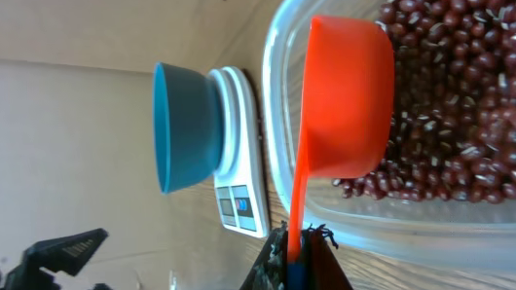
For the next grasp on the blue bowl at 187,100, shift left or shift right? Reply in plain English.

Horizontally, the blue bowl at 187,100 is offset from the gripper to the left.

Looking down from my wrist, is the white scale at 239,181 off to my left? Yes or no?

yes

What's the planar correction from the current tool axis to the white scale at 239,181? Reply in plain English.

The sideways and vertical offset from the gripper's axis to the white scale at 239,181 is 8.1 centimeters left and 14.6 centimeters down.

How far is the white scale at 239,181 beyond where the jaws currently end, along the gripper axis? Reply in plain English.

The fingertips would draw even with the white scale at 239,181 after a forward move of 25.2 centimeters.

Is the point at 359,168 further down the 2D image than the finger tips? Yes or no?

No.

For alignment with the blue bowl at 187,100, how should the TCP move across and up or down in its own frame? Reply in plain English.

To line the gripper up with the blue bowl at 187,100 in its own frame, it should move 13.1 centimeters left and 4.4 centimeters down.

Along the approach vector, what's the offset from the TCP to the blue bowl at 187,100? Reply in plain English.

To be level with the blue bowl at 187,100, the gripper must still advance 25.6 centimeters.

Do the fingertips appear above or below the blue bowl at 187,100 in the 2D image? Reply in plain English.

The fingertips appear below the blue bowl at 187,100 in the 2D image.

